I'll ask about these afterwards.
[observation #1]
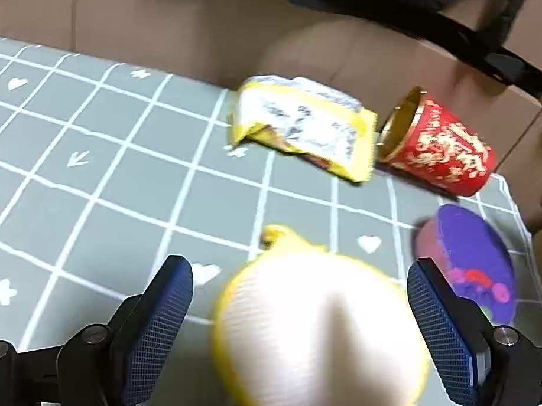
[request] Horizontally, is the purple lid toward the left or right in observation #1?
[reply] right
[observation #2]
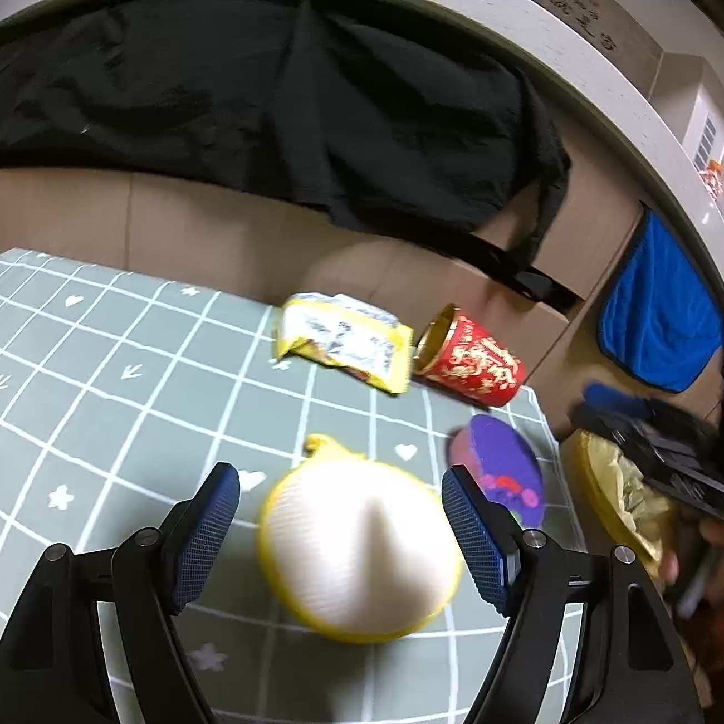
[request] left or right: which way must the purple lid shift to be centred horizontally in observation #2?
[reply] left
